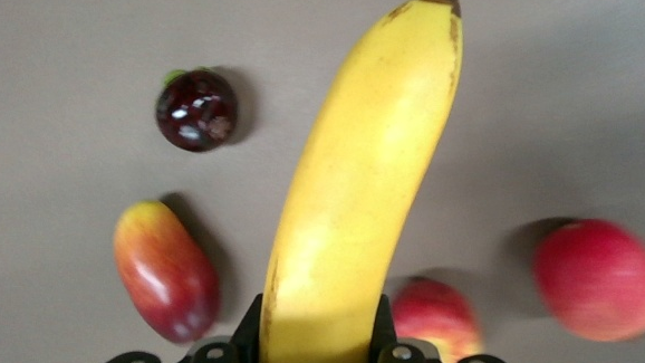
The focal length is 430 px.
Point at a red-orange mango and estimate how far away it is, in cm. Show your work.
Position in the image: (166, 269)
Opposite edges: (130, 295), (200, 248)
Apparent size = √((200 - 130)² + (295 - 248)²) = 84 px
Real size ≈ 6.2 cm
Distance = focal length × real size / apparent size = 430 × 6.2 / 84 = 31.7 cm
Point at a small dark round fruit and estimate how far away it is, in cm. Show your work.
Position in the image: (196, 108)
Opposite edges: (196, 69), (196, 152)
Apparent size = 152 - 69 = 83 px
Real size ≈ 5.9 cm
Distance = focal length × real size / apparent size = 430 × 5.9 / 83 = 30.6 cm
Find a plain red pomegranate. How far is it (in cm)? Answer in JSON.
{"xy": [603, 279], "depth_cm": 26.1}
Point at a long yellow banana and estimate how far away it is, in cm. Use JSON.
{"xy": [366, 210], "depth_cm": 11.9}
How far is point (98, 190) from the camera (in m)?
0.379
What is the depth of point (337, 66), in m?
0.330
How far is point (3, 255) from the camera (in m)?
0.406
